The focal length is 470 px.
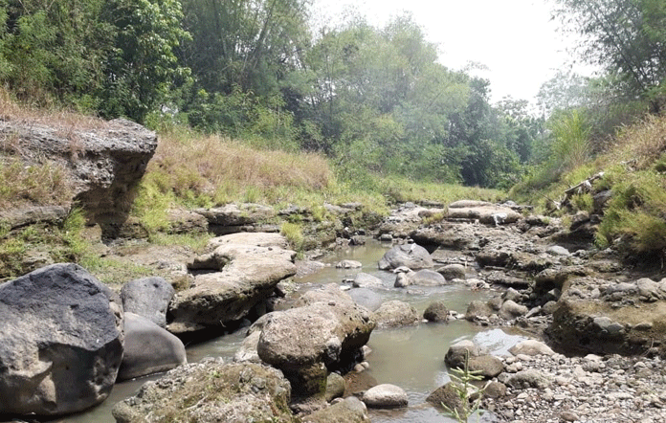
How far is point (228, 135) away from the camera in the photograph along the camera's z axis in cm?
1719

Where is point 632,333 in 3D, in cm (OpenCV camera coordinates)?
(272, 111, 430)

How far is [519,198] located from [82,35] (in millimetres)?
15677

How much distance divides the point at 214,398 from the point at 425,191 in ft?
69.3

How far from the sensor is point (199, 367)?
10.5 ft

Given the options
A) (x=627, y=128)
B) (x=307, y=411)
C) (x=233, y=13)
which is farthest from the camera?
(x=233, y=13)

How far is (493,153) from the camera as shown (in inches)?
1284

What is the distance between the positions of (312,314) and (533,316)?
332 cm

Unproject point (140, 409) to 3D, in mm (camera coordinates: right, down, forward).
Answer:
(-1185, 1215, 2902)

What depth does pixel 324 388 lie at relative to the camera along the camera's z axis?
3.80 metres

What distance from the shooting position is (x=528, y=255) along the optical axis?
8594 millimetres

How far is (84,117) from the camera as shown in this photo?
28.9ft

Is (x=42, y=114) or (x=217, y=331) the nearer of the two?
(x=217, y=331)

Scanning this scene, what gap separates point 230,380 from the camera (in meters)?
3.00

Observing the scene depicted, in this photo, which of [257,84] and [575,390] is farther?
[257,84]

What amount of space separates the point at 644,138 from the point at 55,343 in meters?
10.2

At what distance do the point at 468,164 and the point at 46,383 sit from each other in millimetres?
31533

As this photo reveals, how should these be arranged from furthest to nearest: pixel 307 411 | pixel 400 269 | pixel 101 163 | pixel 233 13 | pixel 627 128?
pixel 233 13 > pixel 627 128 > pixel 400 269 > pixel 101 163 > pixel 307 411

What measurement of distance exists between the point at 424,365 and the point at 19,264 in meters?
4.29

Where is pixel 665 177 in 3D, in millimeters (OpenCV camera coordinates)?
(4653, -475, 6605)

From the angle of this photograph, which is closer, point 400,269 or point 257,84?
point 400,269

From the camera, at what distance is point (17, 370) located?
3221 millimetres

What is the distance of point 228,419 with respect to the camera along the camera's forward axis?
2.69 m
